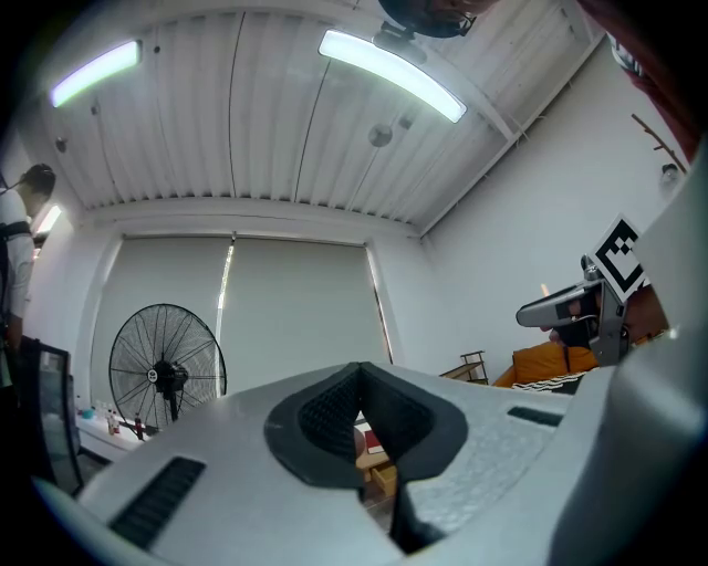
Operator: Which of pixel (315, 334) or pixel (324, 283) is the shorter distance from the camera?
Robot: Pixel (315, 334).
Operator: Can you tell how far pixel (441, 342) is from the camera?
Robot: 6.3 feet.
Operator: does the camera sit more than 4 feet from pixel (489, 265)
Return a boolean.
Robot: True
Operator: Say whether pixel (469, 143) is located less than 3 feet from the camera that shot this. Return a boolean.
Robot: False
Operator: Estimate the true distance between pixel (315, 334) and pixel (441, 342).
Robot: 5.1 feet.
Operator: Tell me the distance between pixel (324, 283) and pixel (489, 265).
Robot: 6.8 feet.
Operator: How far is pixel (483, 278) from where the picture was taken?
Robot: 6.0 feet.
